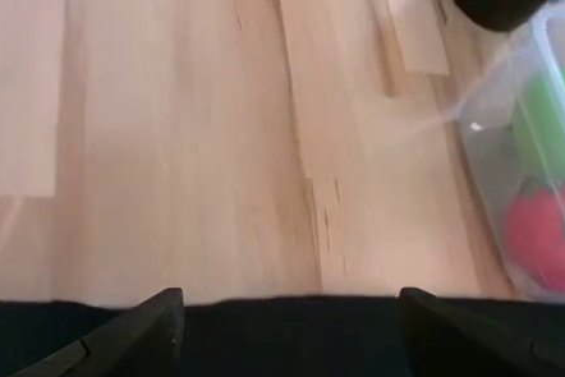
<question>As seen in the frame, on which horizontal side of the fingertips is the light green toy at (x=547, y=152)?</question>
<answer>Right</answer>
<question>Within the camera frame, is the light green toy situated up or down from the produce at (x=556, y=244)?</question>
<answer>Up</answer>
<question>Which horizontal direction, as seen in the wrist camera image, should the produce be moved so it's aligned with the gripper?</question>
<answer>Left</answer>
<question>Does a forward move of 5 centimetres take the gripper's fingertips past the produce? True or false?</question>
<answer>False</answer>
